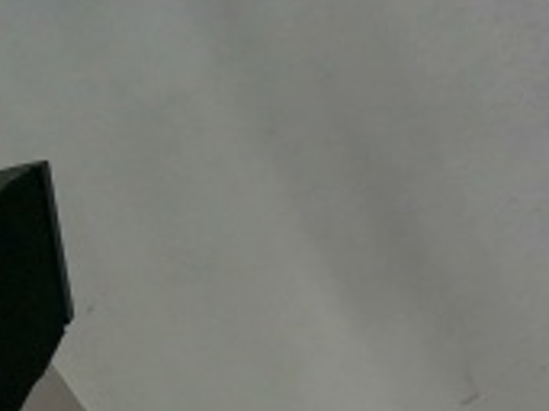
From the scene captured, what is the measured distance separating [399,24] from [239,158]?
0.055 m

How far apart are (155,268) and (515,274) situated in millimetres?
98

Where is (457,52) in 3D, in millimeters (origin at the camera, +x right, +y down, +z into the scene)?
(47, -39, 174)

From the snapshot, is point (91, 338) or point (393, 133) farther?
point (91, 338)

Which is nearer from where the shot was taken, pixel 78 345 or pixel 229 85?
pixel 229 85

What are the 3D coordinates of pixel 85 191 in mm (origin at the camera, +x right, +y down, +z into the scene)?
(-51, -4, 194)

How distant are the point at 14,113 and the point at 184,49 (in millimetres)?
50

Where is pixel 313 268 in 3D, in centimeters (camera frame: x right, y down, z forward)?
(1.1, 1.7, 19.1)

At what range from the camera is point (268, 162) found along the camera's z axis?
0.186 meters

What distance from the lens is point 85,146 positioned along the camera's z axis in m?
0.192

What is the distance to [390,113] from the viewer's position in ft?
0.588

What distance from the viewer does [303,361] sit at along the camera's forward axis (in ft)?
0.647

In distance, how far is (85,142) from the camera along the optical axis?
0.191m

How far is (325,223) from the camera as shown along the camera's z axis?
188 mm

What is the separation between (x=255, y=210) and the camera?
189 millimetres

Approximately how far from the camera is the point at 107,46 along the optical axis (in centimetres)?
18.5

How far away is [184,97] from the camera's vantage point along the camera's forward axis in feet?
0.608

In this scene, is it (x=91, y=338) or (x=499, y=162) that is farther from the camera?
(x=91, y=338)

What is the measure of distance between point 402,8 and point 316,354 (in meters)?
0.097

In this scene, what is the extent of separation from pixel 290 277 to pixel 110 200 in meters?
0.053

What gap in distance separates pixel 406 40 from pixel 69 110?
91 millimetres
